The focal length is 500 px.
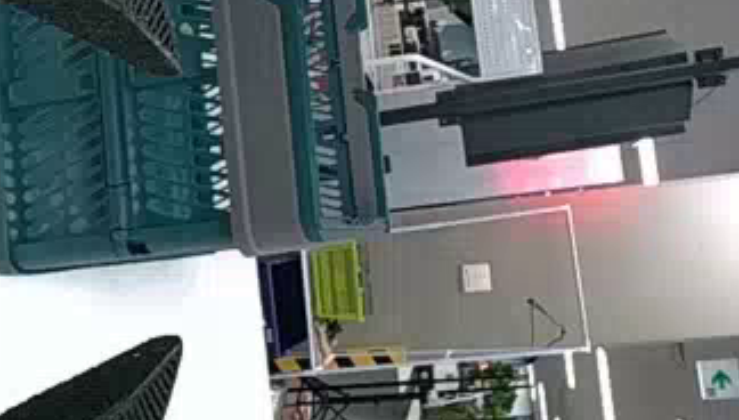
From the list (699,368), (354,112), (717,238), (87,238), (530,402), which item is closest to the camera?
(87,238)

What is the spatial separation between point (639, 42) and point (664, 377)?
3.560 metres

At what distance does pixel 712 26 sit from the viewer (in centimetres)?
287.6

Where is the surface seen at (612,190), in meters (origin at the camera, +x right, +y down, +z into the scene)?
(1.075, -0.086, 2.156)

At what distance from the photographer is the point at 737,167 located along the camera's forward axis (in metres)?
2.749

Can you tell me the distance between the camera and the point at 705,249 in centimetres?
207.7

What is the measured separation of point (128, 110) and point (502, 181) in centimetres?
207.5

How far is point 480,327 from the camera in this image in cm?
224.7

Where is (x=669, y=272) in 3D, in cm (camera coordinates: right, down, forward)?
(129.9, 27.2, 210.2)

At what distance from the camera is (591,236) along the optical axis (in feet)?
7.108

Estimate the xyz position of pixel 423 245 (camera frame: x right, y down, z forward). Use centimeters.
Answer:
(25.3, 16.6, 232.9)

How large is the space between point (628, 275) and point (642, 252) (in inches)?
4.55

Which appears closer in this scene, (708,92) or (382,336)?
(382,336)

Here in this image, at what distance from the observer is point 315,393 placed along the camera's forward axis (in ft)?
9.801

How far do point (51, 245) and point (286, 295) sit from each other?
1767 mm

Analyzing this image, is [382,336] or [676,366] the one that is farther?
[676,366]

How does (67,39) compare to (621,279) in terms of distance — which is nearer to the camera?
(67,39)

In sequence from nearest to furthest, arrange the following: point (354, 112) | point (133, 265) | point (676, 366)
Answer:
point (133, 265)
point (354, 112)
point (676, 366)

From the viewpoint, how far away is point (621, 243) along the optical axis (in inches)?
84.35

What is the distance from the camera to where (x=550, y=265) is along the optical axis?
86.49 inches

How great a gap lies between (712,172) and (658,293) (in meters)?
1.422

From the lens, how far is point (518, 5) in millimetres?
1563

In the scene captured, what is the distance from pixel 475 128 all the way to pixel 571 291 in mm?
1003
